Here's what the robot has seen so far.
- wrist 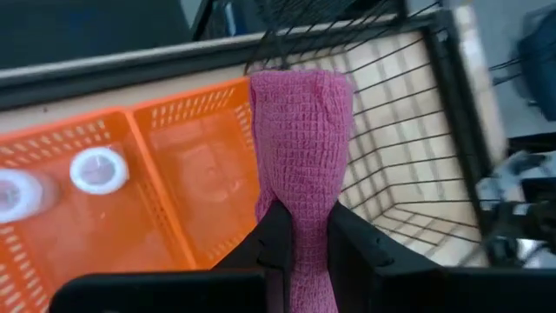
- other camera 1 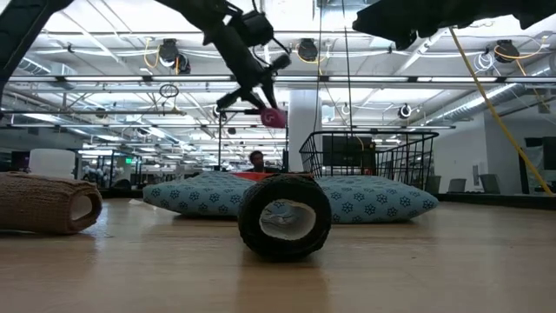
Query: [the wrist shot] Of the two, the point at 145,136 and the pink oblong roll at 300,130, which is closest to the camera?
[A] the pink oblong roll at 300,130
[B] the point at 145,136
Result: [A] the pink oblong roll at 300,130
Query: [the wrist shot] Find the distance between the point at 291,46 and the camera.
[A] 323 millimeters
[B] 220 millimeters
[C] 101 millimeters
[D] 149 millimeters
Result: [A] 323 millimeters
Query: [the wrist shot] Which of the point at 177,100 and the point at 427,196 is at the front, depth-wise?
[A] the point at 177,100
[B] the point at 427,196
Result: [A] the point at 177,100
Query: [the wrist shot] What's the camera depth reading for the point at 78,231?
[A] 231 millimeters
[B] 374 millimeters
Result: [A] 231 millimeters
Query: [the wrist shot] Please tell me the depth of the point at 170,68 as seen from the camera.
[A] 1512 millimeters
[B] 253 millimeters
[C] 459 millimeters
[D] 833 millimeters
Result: [B] 253 millimeters
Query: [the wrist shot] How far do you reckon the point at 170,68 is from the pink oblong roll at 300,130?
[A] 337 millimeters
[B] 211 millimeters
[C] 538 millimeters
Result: [B] 211 millimeters
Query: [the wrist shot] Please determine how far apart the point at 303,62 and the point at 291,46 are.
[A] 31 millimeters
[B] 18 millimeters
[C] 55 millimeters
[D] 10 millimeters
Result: [A] 31 millimeters
